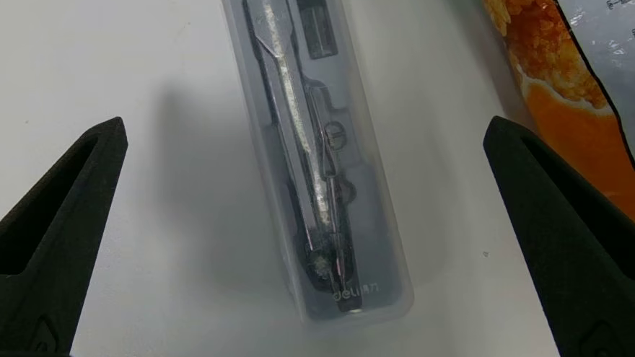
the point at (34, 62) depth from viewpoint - 14.6 centimetres
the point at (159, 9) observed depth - 15.2 centimetres
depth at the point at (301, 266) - 14.5 centimetres
